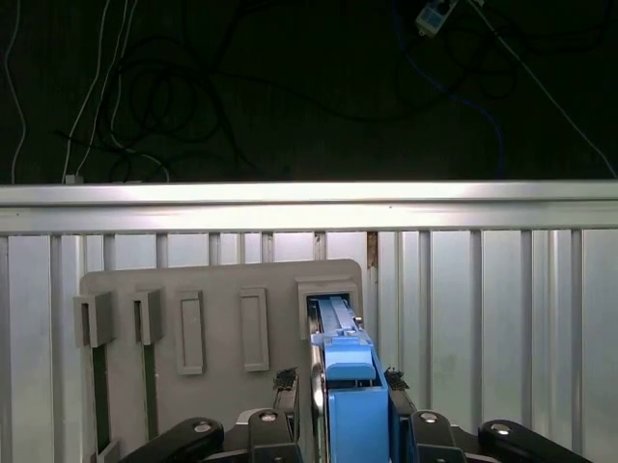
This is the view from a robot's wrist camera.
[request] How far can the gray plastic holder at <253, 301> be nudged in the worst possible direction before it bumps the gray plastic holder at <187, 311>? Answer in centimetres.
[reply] 2.7
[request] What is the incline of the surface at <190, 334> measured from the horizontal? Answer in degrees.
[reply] 3
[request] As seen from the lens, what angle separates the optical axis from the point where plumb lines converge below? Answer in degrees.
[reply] 1
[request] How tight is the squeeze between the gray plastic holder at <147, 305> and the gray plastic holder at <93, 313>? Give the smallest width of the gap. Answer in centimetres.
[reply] 2.0
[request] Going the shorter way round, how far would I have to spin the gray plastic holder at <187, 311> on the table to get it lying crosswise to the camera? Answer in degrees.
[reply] 88
